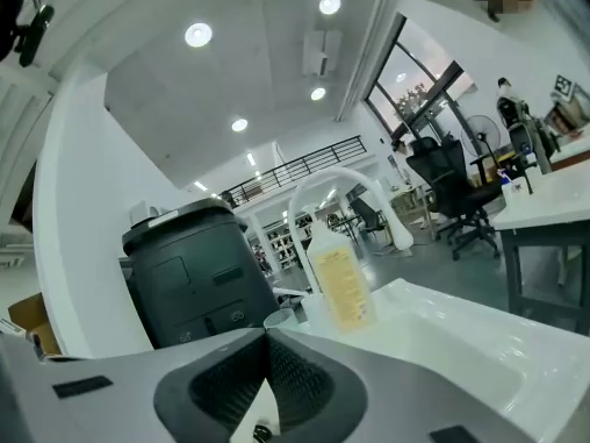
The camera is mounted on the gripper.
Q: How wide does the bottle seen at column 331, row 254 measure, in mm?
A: 90 millimetres
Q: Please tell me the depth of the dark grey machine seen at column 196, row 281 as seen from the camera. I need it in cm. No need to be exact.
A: 64 centimetres
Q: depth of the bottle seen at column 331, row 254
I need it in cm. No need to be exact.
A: 35 centimetres
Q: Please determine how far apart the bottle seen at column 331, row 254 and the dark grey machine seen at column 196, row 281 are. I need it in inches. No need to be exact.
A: 21 inches
